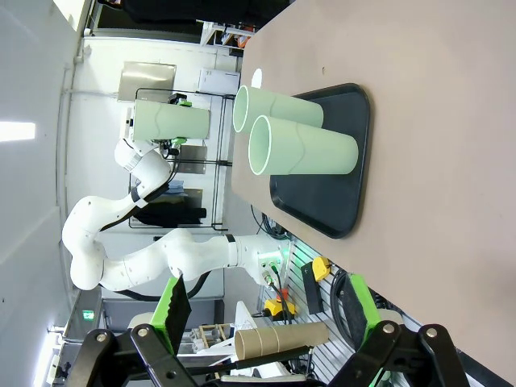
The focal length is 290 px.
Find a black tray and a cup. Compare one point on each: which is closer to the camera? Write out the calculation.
Black tray: pixel (323, 201), depth: about 53.7 cm
Cup: pixel (253, 102), depth: about 47.1 cm
Depths: 47.1 < 53.7
Closer to the camera: cup
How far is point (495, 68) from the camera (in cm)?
21.4
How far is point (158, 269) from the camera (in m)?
0.889
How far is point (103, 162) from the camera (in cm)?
382.1
